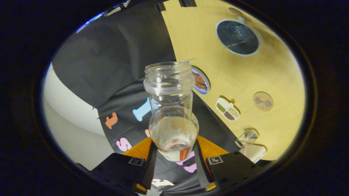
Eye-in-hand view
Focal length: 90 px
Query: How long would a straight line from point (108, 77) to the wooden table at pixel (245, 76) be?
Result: 124.8cm
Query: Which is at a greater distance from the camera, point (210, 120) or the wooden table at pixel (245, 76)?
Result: Point (210, 120)
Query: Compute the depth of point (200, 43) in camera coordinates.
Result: 26.6cm
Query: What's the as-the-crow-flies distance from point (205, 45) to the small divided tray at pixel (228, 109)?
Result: 35.5cm
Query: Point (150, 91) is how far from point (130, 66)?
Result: 108.3cm
